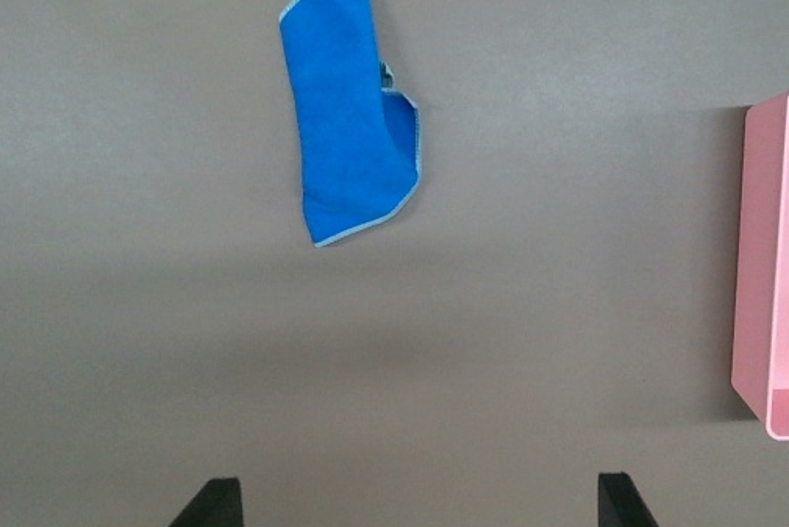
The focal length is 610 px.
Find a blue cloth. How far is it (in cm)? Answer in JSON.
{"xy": [360, 127], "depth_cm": 59.5}
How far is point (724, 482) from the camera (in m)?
0.677
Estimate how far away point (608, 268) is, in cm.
63.8
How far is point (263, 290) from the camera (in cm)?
64.9
